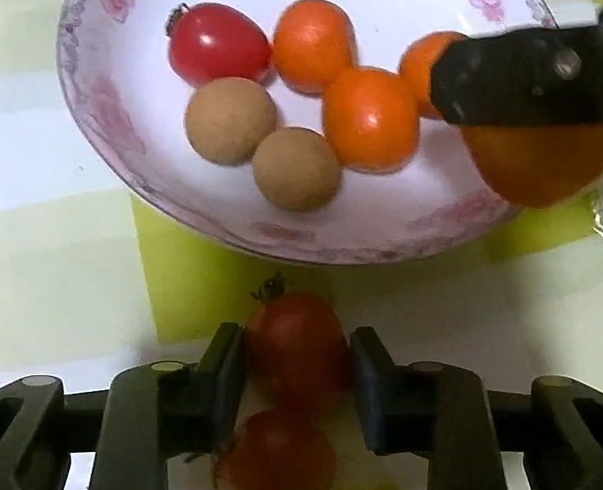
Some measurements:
How far does the camera sit from the surface at (544,290)?
19.4 cm
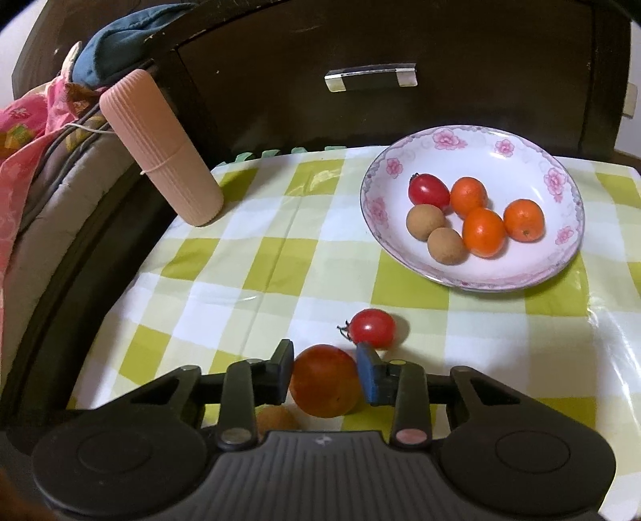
How far does the camera sit from the surface at (509,241)?
19.2 cm
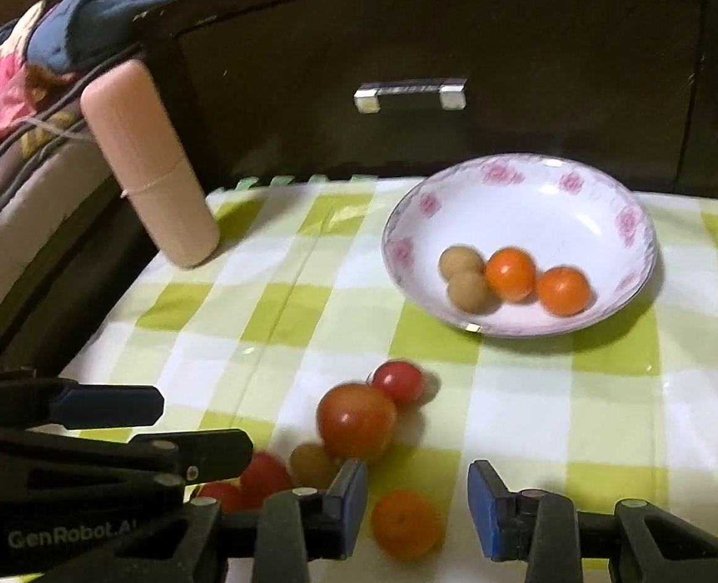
How far does the camera sit from the surface at (479,162)?
35.2 cm
